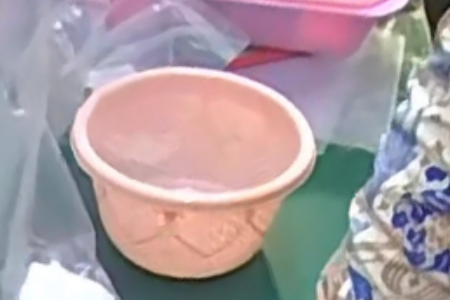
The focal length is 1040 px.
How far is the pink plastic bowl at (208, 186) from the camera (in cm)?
68.1
